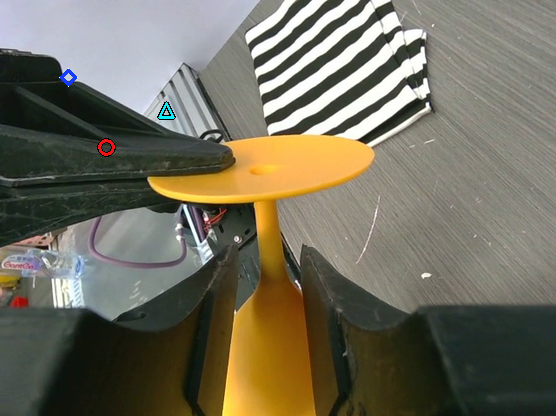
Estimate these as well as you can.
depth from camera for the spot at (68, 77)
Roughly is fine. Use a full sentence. The z-distance from the camera to the spot at (68, 77) is 60 centimetres.
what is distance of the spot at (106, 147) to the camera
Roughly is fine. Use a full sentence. The distance between the camera and the spot at (106, 147) comes out to 10 centimetres.
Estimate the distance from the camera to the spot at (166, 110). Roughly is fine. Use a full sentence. The scene depth at the spot at (166, 110) is 66 centimetres.
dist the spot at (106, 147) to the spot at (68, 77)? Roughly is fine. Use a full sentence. The direct distance between the spot at (106, 147) and the spot at (68, 77) works out to 62 centimetres.
